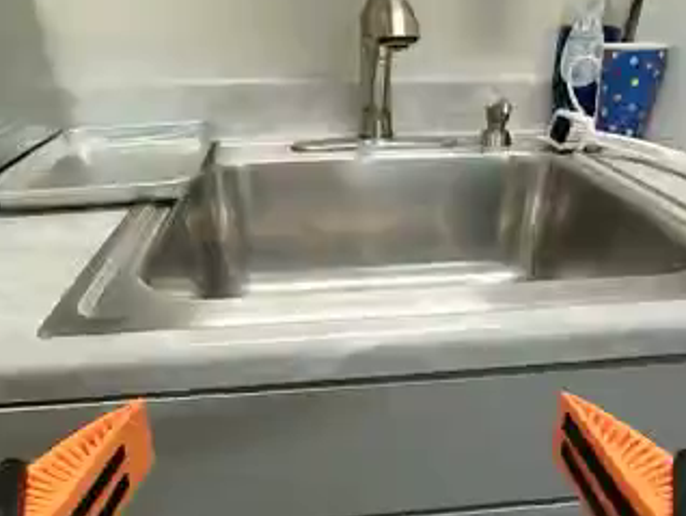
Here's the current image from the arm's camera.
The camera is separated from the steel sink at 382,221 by 81 cm.
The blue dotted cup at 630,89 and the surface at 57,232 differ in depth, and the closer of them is the surface at 57,232.
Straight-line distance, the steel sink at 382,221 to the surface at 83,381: 54 cm.
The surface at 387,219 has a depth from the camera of 81 cm.
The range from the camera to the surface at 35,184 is 61 cm.
